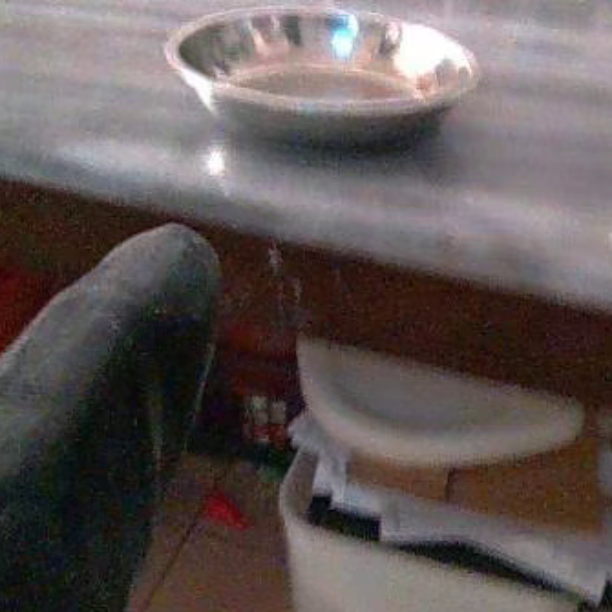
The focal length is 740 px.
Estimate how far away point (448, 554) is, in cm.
70.0
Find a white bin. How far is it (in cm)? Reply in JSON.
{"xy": [435, 528], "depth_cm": 68.5}
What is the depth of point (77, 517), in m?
0.062
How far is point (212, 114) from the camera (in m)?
0.330
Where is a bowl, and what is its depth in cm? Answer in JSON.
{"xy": [322, 70], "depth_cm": 38.1}
